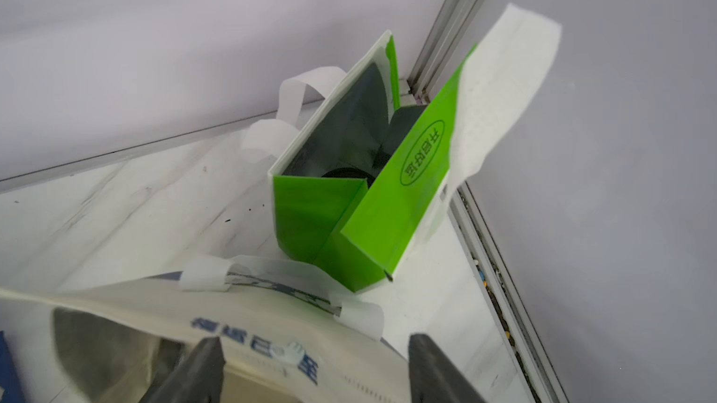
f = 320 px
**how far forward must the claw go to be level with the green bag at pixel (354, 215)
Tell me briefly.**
6.3 cm along the approach axis.

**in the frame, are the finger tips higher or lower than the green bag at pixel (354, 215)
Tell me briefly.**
The finger tips are lower in the frame.

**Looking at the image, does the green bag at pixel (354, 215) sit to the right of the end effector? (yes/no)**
yes

